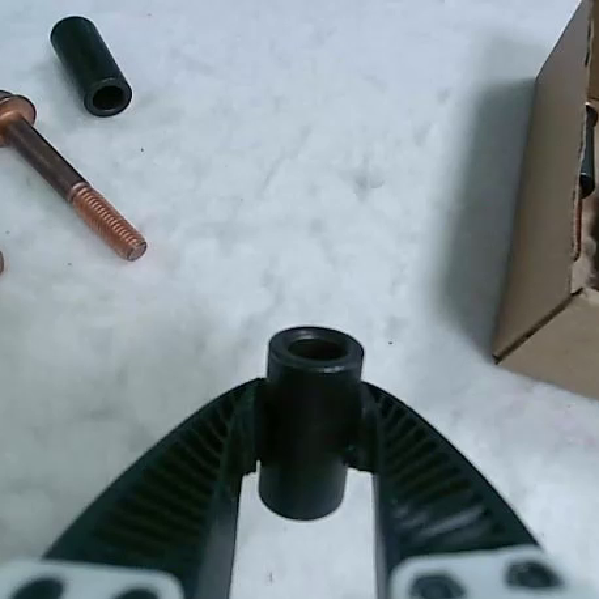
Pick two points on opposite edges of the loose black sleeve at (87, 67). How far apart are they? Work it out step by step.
Real span ≈ 1.7 cm
Edges: (70, 78), (111, 54)
Apparent span = sqrt((111 - 70)^2 + (78 - 54)^2) = 48 px
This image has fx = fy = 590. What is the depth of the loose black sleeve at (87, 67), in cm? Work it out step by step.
Depth = focal length * real span / apparent span = 590 * 1.7 / 48 = 20.9 cm
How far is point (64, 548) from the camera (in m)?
0.083
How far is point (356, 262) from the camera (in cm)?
20.8
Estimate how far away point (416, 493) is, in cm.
9.5
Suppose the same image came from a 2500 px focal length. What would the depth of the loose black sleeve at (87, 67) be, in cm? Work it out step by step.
Depth = focal length * real span / apparent span = 2500 * 1.7 / 48 = 88.5 cm
